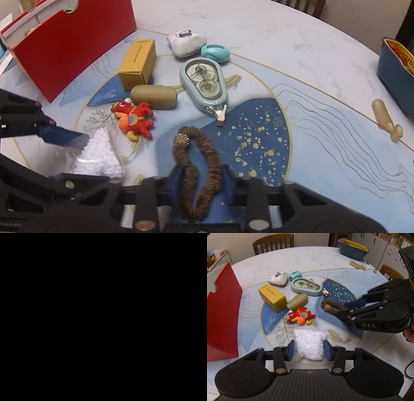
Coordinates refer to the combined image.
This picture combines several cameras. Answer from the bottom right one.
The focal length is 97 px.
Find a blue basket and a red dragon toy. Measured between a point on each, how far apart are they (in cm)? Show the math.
Blue basket: pixel (353, 249), depth ≈ 33.9 cm
Red dragon toy: pixel (300, 316), depth ≈ 18.4 cm
Gap across the image ≈ 40.0 cm
Depth gap = 33.9 − 18.4 = 15.5 cm
Straight-line distance = √(gap across the image² + depth gap²) = √(40.0² + 15.5²) = 42.9 cm
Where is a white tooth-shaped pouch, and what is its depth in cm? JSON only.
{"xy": [278, 278], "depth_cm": 23.2}
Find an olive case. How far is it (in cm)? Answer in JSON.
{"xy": [297, 301], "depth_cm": 19.5}
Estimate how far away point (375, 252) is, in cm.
128.5
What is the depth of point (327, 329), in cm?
18.9
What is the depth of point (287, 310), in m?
0.207
